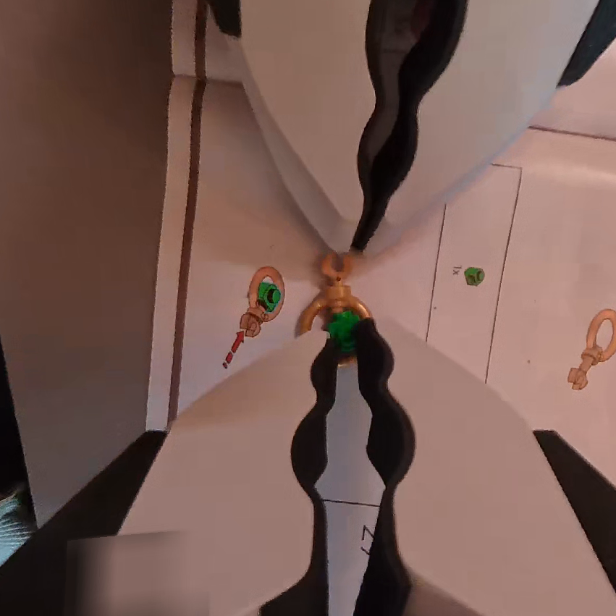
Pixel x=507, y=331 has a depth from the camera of 15 centimetres.
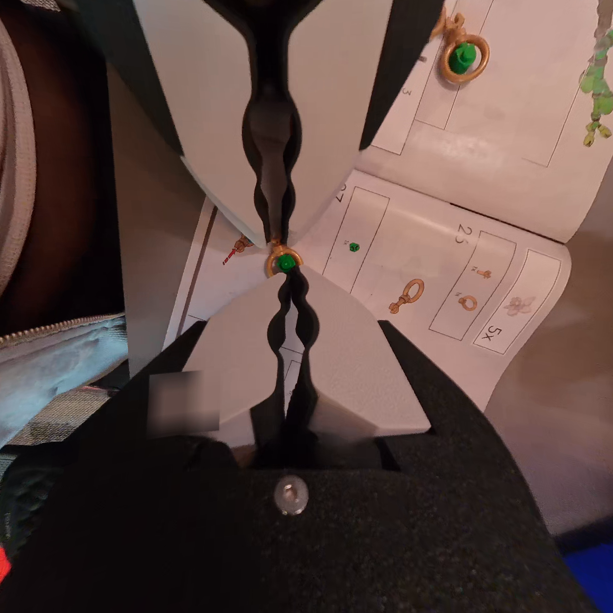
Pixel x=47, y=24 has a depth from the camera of 18 centimetres.
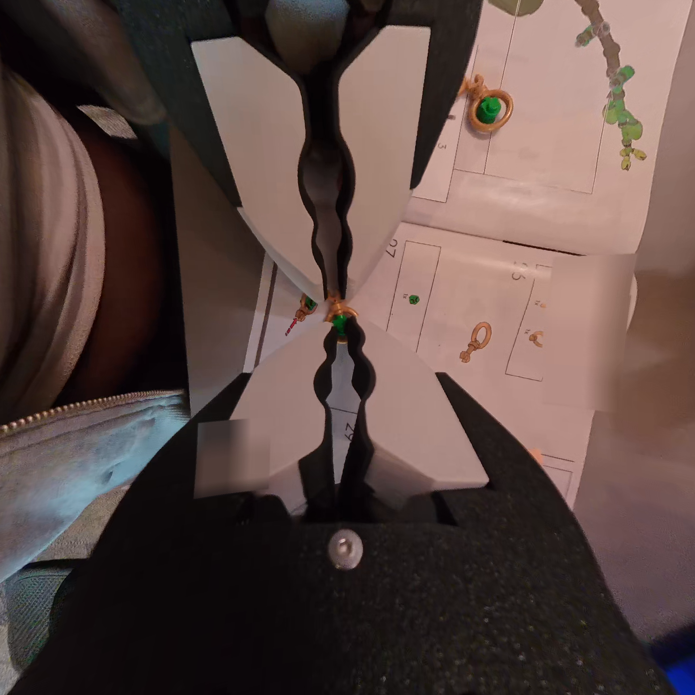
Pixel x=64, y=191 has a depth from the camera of 16 centimetres.
